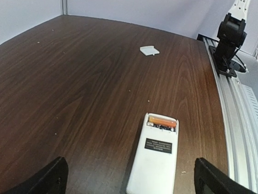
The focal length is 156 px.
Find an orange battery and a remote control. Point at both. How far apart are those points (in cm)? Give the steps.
Orange battery: pixel (162, 122), depth ≈ 23.0 cm
Remote control: pixel (155, 164), depth ≈ 17.3 cm
Offset in the image plane ≈ 4.4 cm
Depth offset = 23.0 - 17.3 = 5.7 cm
Straight-line distance = √(offset in the image plane² + depth offset²) = √(4.4² + 5.7²) = 7.2 cm
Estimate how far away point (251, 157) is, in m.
0.20
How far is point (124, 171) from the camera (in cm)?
17.9
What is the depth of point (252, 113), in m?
0.28
